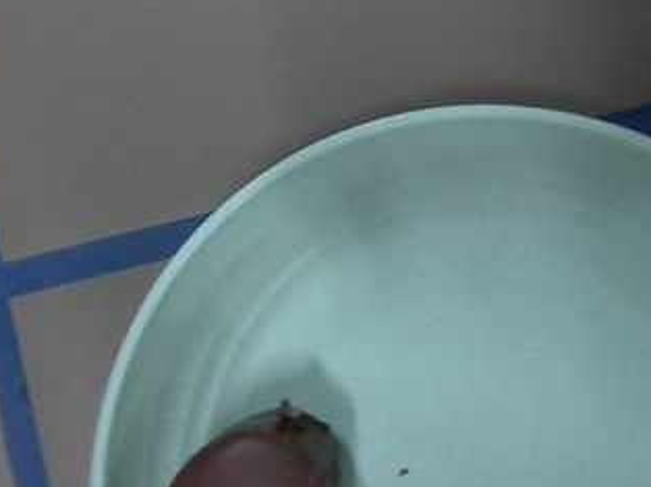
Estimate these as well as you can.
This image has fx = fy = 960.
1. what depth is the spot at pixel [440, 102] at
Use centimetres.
26.1 centimetres
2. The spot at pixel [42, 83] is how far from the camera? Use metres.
0.281 metres
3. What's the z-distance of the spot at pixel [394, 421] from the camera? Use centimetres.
26.1 centimetres
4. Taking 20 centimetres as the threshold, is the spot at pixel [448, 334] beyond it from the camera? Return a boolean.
True
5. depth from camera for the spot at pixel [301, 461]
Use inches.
9.2 inches
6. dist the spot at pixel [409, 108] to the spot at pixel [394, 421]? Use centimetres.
8.5 centimetres
